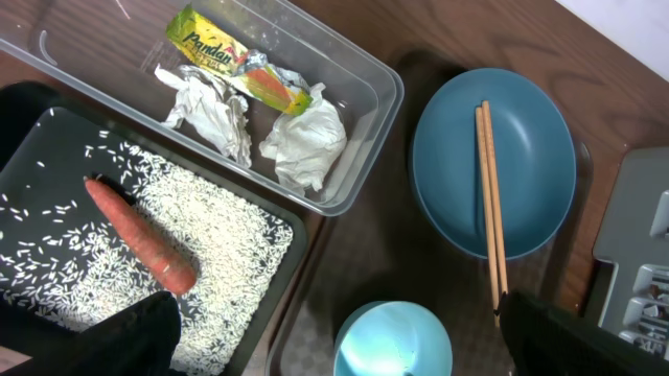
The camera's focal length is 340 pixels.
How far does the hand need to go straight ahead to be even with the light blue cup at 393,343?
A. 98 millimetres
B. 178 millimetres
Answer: B
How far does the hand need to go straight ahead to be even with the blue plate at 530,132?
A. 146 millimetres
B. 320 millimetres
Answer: B
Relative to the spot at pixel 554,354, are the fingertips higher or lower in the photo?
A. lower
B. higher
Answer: B
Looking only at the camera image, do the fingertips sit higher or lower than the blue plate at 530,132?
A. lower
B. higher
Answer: A
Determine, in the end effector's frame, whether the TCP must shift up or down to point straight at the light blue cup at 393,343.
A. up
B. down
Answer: B
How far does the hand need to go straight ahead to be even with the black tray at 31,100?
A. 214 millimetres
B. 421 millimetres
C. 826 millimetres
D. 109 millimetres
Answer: A
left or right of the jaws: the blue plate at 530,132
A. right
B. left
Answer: A
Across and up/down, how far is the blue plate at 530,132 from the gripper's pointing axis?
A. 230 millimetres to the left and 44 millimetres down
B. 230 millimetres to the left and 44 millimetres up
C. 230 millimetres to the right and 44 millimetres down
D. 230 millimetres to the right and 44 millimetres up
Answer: C
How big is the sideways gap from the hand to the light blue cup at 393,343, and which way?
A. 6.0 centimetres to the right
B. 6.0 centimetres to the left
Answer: A
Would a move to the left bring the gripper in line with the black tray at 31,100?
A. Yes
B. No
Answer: A
